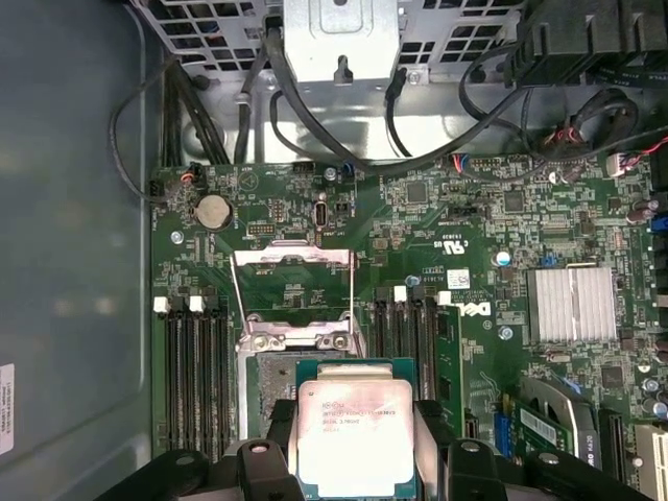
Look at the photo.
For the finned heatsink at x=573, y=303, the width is 0.047 m.
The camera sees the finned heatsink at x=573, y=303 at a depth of 0.232 m.
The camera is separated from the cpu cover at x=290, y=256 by 0.248 m.
